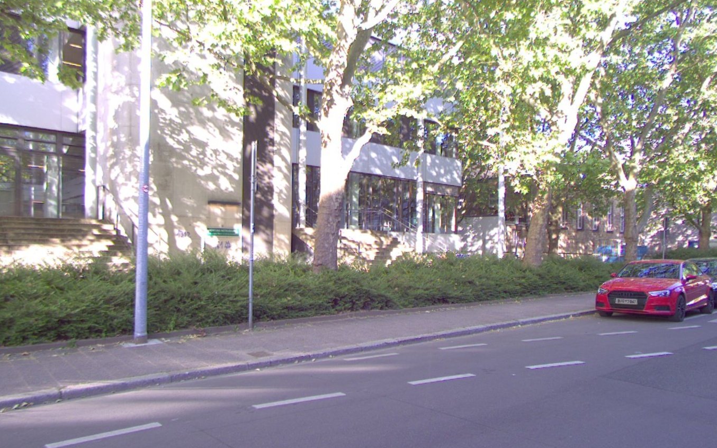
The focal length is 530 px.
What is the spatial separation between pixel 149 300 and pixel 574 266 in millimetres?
16322

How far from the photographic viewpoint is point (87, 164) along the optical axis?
15721 mm

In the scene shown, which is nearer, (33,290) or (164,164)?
(33,290)

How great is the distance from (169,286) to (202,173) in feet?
29.3

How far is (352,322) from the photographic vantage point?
10.2 meters

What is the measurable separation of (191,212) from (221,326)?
9.00 m

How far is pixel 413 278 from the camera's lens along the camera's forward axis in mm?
13262

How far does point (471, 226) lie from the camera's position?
45492 mm

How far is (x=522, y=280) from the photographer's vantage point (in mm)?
15860

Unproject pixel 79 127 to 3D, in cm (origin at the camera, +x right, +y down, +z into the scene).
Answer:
(-1024, -340, 1878)

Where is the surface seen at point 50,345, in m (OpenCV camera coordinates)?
(-4.29, 1.62, 6.99)

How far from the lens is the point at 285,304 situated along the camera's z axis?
9.91 metres

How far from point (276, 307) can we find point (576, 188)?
4208cm

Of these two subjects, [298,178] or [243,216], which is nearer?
[243,216]

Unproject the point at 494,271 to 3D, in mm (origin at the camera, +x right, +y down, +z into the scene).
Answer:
(4015, 1373, 15890)

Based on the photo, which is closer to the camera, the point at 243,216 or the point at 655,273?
the point at 655,273

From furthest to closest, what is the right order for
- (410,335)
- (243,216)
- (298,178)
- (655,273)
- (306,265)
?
(298,178) → (243,216) → (655,273) → (306,265) → (410,335)

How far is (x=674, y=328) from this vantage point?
1093cm

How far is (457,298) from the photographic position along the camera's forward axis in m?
13.7

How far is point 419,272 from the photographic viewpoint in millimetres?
13453

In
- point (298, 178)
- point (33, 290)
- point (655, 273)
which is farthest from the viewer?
point (298, 178)

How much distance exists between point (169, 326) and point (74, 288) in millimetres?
1632

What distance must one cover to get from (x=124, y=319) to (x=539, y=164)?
44.3 feet
